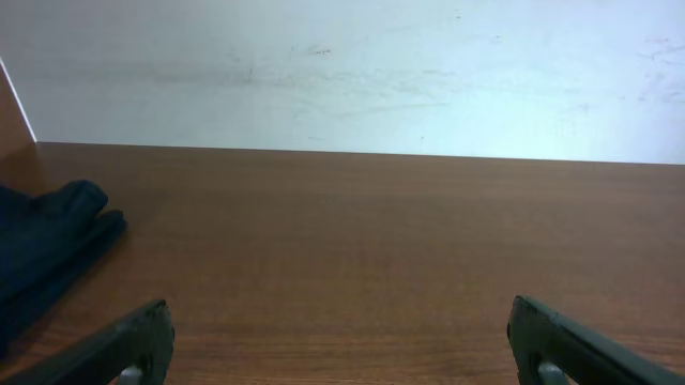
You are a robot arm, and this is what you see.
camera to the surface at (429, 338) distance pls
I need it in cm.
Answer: 29.2 cm
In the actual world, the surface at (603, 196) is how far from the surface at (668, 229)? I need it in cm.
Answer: 9.0 cm
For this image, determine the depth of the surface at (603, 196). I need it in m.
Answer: 0.522 m
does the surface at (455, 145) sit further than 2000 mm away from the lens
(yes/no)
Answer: no
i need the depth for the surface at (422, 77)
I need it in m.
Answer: 0.573 m
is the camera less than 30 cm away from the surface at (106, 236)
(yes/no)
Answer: no
